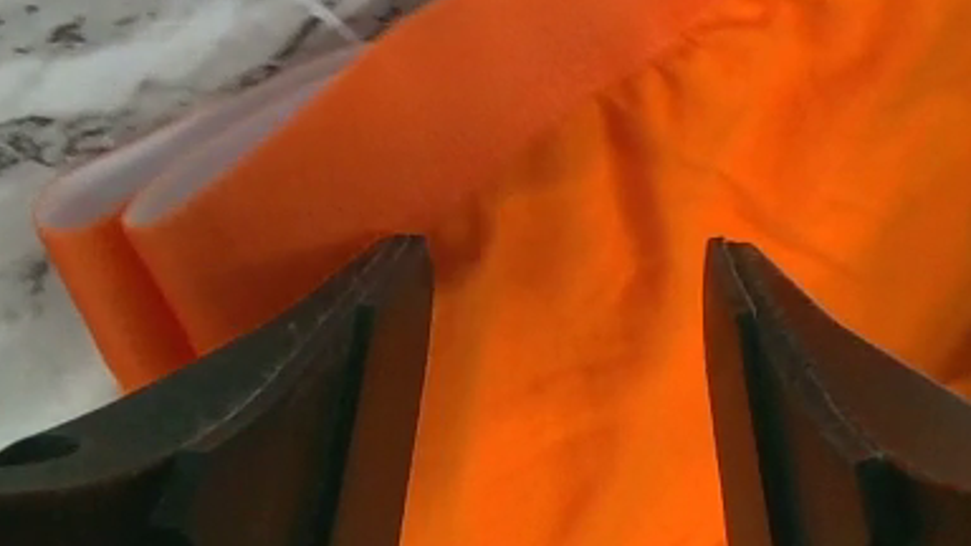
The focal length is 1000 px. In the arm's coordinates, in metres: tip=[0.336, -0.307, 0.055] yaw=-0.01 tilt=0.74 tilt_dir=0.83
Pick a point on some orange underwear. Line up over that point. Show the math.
Orange underwear: at (744, 49)
Going straight down, the gripper lands at: (497, 209)
Gap right in the picture ≈ 0.050 m
Gap up in the picture ≈ 0.021 m
Picture right, in the arm's axes = (cos(yaw), sin(yaw)) = (cos(-0.01), sin(-0.01)) = (1.000, -0.010)
Picture up, in the arm's axes = (-sin(yaw), cos(yaw)) = (0.010, 1.000)
Move = gap right * picture right + gap up * picture up = 0.050 * (1.000, -0.010) + 0.021 * (0.010, 1.000) = (0.050, 0.021) m
Target = tip + move = (0.336, -0.307) + (0.050, 0.021) = (0.386, -0.286) m
Distance to move = sqrt(0.050^2 + 0.021^2) = 0.054 m
Lined up before the move (within 0.02 m)? 0.054 >= 0.02, so no
